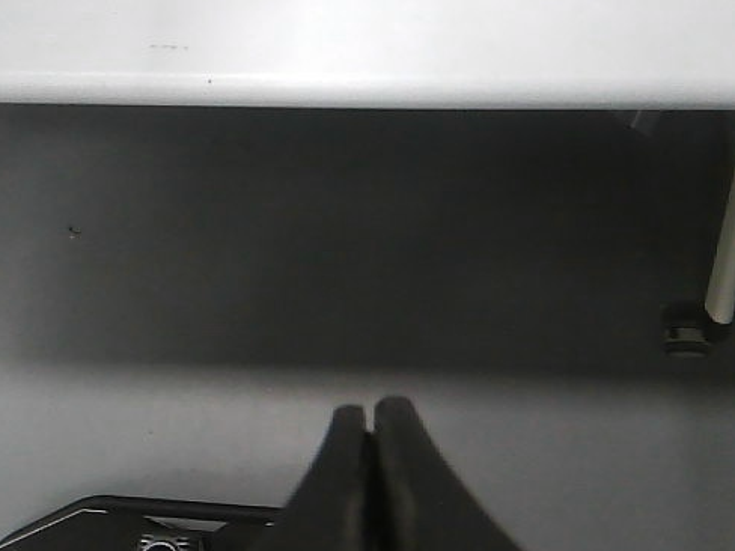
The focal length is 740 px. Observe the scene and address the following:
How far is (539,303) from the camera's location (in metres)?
1.090

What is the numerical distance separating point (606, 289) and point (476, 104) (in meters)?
0.767

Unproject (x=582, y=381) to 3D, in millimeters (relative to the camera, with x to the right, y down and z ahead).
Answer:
(304, 150, 1059)

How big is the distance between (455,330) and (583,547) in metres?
0.334

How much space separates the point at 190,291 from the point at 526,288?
50.5cm

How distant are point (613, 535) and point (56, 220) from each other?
0.938m

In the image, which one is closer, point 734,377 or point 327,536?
point 327,536

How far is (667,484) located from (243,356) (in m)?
0.616

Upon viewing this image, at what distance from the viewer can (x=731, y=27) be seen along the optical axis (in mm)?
381

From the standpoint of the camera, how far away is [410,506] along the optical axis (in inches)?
3.37

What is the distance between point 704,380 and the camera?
104.4cm

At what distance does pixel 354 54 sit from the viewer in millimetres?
387

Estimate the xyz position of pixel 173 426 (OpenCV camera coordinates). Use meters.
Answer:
(-0.280, 0.218, 1.080)

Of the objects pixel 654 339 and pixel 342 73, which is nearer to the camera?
pixel 342 73

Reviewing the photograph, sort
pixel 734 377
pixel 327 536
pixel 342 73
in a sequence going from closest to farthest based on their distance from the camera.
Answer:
pixel 327 536
pixel 342 73
pixel 734 377

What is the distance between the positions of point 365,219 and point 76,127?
49.5 centimetres

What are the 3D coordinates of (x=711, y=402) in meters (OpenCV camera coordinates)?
(0.474, 0.175, 1.035)

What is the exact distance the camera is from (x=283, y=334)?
3.625 feet

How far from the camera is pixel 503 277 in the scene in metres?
1.102

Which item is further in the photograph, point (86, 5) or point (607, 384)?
point (607, 384)

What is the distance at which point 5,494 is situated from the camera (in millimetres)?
1073

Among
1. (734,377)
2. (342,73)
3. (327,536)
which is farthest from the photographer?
(734,377)

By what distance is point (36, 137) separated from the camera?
1201 mm
